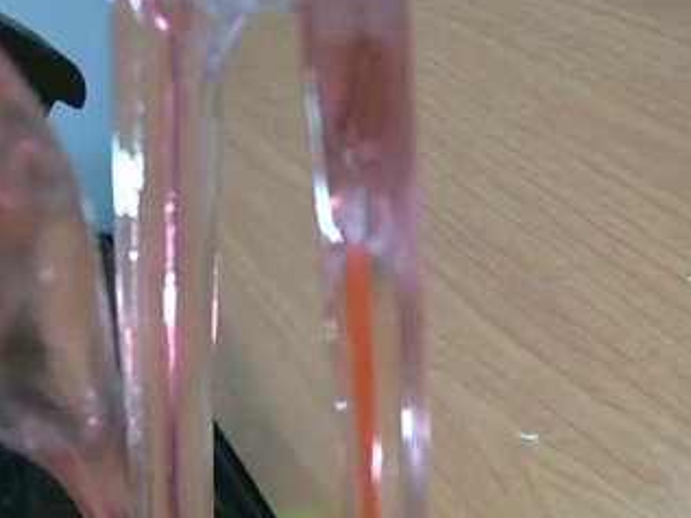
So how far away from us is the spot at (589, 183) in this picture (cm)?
About 29.8 centimeters

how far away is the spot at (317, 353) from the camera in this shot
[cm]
About 41.0 centimeters

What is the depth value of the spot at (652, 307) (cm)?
About 27.1 centimeters

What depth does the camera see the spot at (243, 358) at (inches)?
About 18.2 inches

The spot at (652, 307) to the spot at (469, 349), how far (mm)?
About 81 millimeters

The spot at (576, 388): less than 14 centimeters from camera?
No

